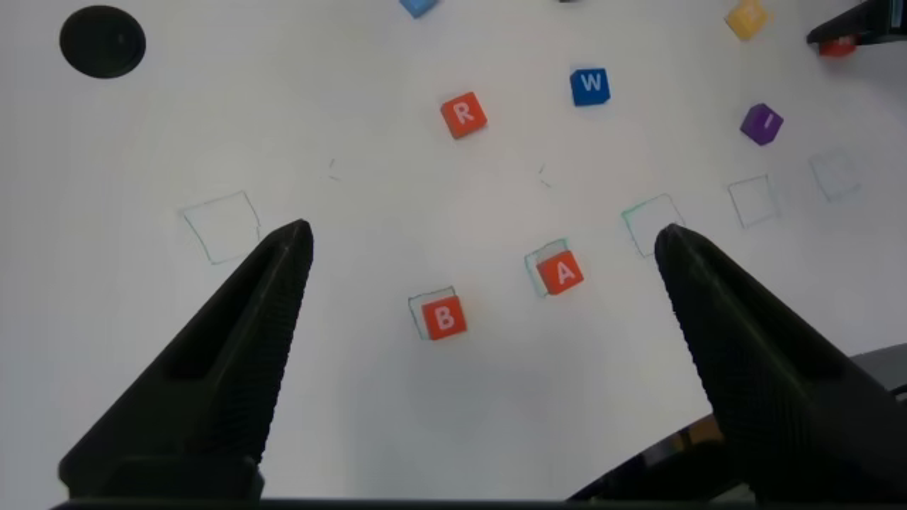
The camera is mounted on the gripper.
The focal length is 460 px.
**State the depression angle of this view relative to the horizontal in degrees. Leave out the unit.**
76

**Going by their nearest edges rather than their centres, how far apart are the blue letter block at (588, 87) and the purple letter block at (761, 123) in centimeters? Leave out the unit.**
15.3

